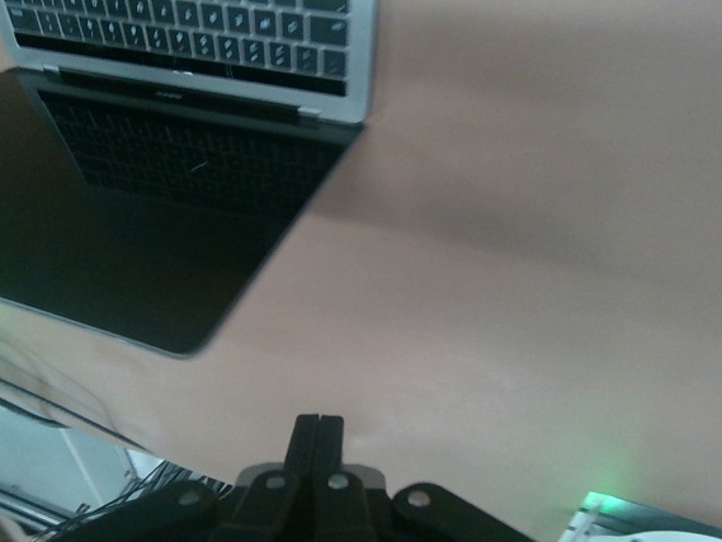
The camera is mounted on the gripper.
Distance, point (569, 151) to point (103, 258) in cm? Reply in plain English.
Estimated: 26.7cm.
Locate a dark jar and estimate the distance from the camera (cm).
The camera can't see the dark jar from here.
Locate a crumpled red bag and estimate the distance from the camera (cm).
This photo doesn't show any crumpled red bag.
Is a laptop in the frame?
yes
